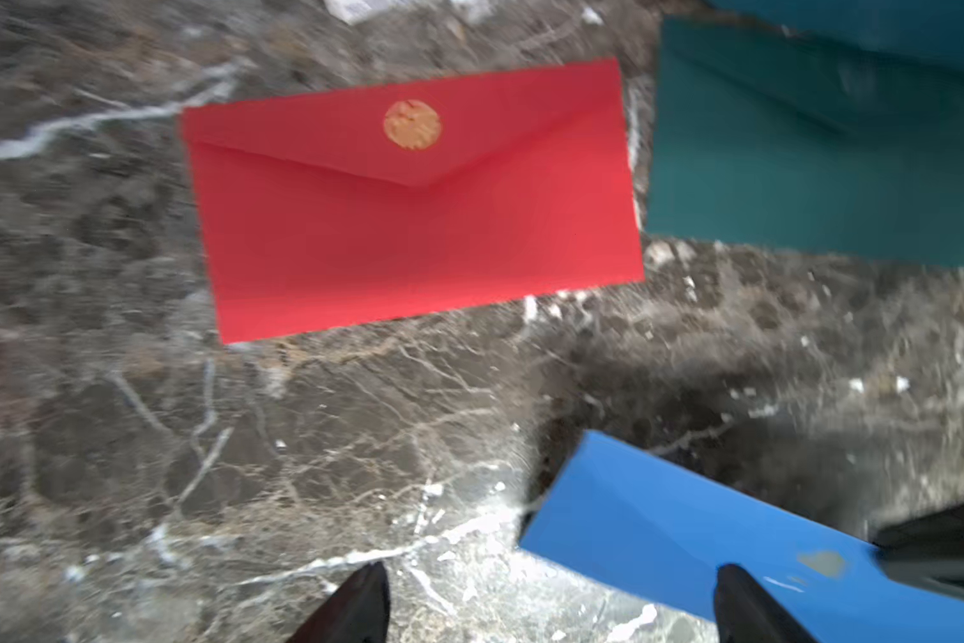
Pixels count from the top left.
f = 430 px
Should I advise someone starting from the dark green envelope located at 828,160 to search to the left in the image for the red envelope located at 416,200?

yes

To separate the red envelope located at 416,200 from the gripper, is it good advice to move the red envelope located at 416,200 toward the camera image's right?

no

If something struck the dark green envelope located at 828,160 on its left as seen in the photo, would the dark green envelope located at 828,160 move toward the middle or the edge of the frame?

the edge

